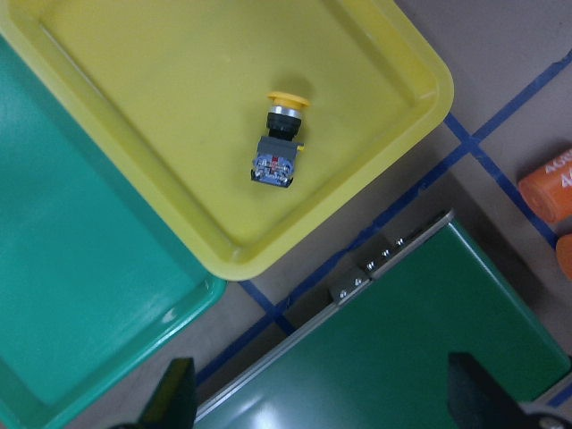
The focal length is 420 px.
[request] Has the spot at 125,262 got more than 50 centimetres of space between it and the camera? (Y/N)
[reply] N
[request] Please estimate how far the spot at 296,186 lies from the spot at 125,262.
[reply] about 17.2 centimetres
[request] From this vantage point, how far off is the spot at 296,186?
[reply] about 37.7 centimetres
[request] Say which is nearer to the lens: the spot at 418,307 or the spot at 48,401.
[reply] the spot at 418,307
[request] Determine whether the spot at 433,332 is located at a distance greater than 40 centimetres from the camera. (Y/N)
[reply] N
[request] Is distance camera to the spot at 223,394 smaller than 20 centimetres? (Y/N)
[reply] N
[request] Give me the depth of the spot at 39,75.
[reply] about 34.3 centimetres
